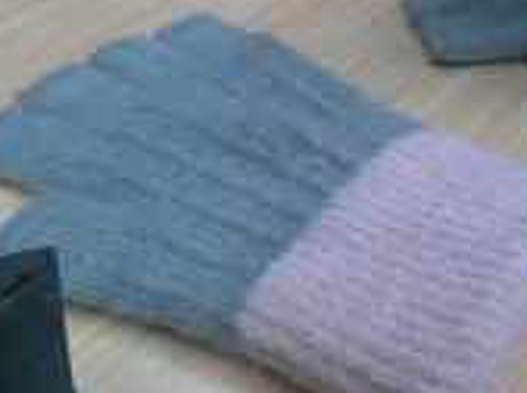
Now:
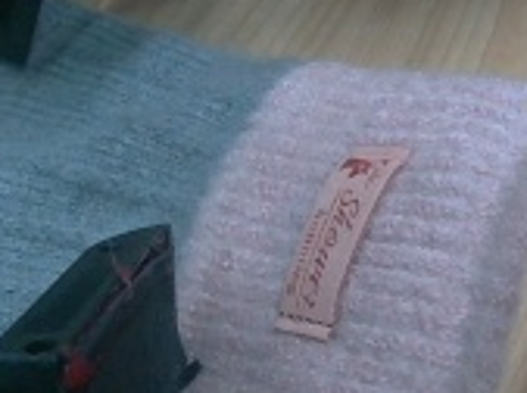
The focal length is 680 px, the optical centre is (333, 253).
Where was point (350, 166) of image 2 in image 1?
moved
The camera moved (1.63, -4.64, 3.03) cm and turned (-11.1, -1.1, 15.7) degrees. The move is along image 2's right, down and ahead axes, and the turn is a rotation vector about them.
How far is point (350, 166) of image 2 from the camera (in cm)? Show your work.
Match in image 1: it moved, so can't triangulate
Estimated depth ≈ 12.6 cm
